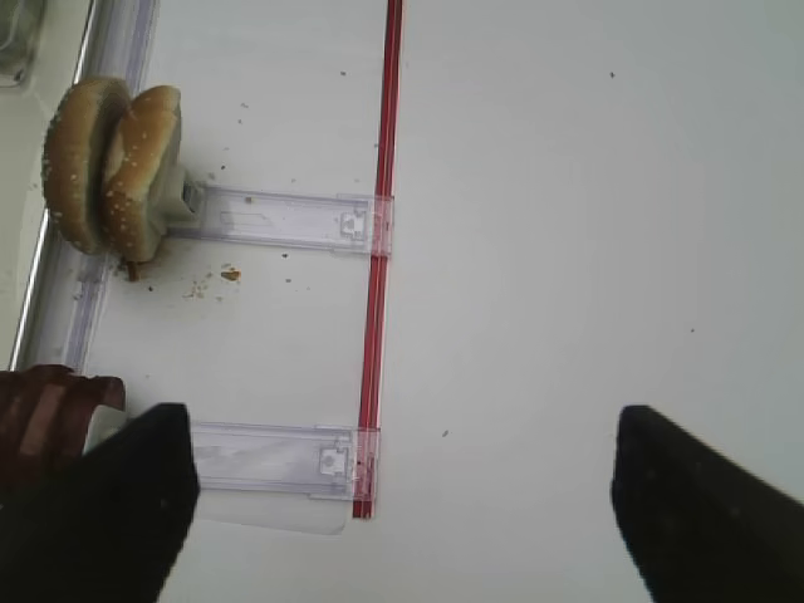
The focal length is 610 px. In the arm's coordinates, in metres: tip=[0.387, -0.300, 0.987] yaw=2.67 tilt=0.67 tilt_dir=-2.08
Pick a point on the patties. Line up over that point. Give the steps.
Patties: at (44, 402)
Spot straight below the gripper: (386, 459)
Error right in the picture ≈ -0.154 m
Error up in the picture ≈ 0.025 m
Picture right, in the arm's axes = (cos(yaw), sin(yaw)) = (cos(2.67), sin(2.67)) = (-0.891, 0.454)
Picture up, in the arm's axes = (-sin(yaw), cos(yaw)) = (-0.454, -0.891)
Move = error right × picture right + error up × picture up = -0.154 × (-0.891, 0.454) + 0.025 × (-0.454, -0.891) = (0.126, -0.092) m
Target = tip + move = (0.387, -0.300) + (0.126, -0.092) = (0.513, -0.392) m
Distance to move = √(0.126² + (-0.092)²) = 0.156 m
Lined up already (within 0.02 m)? 0.156 ≥ 0.02, so no
